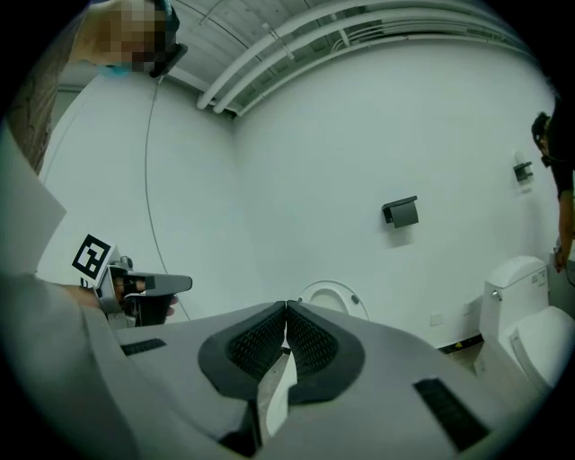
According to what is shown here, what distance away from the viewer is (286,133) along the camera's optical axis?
1.007 metres

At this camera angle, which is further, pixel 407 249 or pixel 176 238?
pixel 176 238

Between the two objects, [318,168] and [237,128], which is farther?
[237,128]

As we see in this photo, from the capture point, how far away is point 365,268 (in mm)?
738

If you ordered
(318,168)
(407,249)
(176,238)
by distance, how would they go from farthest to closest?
(318,168)
(176,238)
(407,249)

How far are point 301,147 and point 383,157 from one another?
581 mm

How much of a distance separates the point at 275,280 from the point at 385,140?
50.57 inches

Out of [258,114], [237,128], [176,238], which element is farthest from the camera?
[237,128]

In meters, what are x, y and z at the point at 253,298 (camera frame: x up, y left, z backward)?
(-0.568, 0.283, -1.041)

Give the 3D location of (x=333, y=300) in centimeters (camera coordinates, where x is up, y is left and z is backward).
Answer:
(-30.8, -20.2, -54.2)

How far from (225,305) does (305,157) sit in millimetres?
1211

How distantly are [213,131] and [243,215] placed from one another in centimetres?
96.7

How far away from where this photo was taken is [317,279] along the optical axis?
0.897m

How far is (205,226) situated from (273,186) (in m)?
0.611

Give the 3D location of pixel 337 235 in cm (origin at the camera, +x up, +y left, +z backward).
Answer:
(-3.4, -31.3, -82.8)

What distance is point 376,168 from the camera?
68.8 centimetres

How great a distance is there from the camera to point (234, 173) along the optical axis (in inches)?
49.55

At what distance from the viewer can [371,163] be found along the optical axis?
702 millimetres

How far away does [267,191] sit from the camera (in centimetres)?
111.0

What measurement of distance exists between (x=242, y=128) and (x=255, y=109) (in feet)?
0.903

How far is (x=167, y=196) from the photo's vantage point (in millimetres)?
696

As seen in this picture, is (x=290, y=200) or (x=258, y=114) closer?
(x=290, y=200)

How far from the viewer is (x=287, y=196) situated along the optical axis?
1.007 meters
